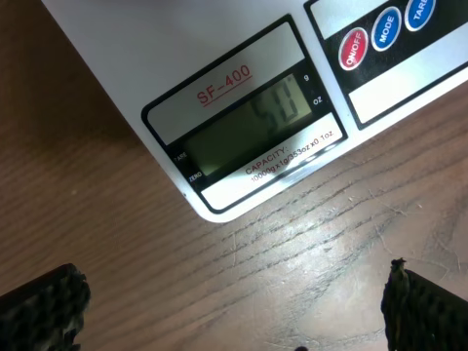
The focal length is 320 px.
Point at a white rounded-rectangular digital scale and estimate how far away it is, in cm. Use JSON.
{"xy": [253, 84], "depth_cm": 12.4}
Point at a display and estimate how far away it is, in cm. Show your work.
Location: (262, 118)
Edge pixels: (194, 161), (302, 94)
Size in pixels = √((302 - 194)² + (161 - 94)²) = 127 px
Physical size ≈ 5.2 cm
Distance from the camera = focal length · physical size / size in pixels = 320 · 5.2 / 127 = 13.1 cm
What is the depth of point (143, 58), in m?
0.12
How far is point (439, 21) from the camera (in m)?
0.12
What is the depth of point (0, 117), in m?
0.14
